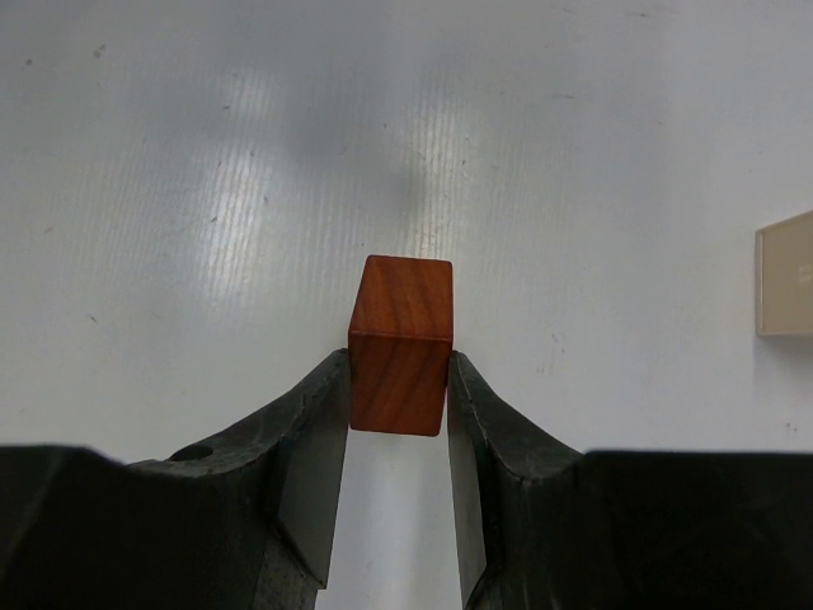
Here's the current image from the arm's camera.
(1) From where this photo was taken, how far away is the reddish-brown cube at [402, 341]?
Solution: 139 millimetres
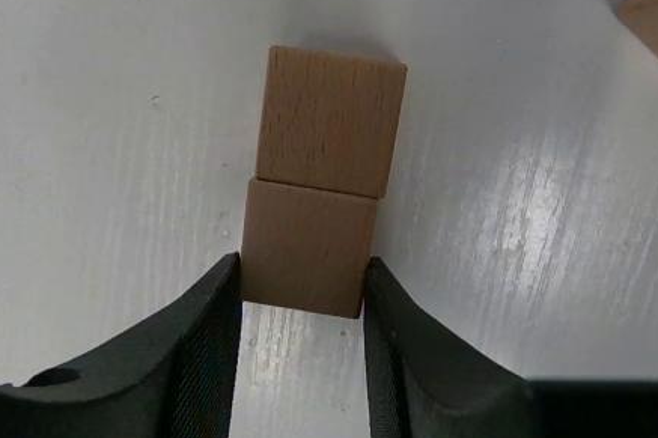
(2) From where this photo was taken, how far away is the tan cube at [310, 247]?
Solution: 133 millimetres
